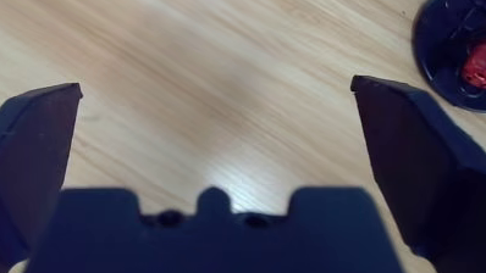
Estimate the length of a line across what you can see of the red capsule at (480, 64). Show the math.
Physical span ≈ 3.4 cm
Edge pixels: (479, 88), (481, 42)
Span in the image = √((481 - 479)² + (88 - 42)²) = 46 px
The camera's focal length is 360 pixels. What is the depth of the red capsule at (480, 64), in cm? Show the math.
Depth = focal length × physical span / span in the image = 360 × 3.4 / 46 = 26.6 cm
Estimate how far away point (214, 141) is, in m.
0.283
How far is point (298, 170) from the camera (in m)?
0.284
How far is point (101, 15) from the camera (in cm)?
28.9
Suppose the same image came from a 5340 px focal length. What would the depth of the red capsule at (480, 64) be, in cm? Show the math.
Depth = focal length × physical span / span in the image = 5340 × 3.4 / 46 = 394.7 cm
